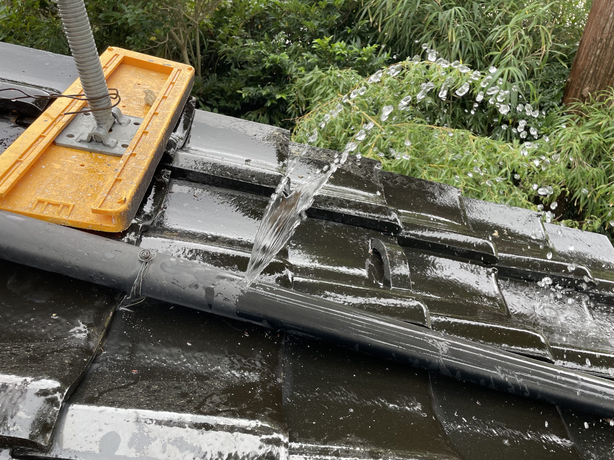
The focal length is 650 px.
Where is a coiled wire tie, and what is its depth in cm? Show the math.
Pixel: (138, 279)
Edge pixels: (127, 306), (150, 249)
Span in pixels = √((150 - 127)² + (306 - 249)²) = 61 px
Physical span ≈ 9.0 cm
Distance = focal length × physical span / span in pixels = 650 × 9.0 / 61 = 95.9 cm
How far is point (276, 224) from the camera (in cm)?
116.3
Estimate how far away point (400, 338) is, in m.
0.962
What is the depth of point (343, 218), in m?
1.236
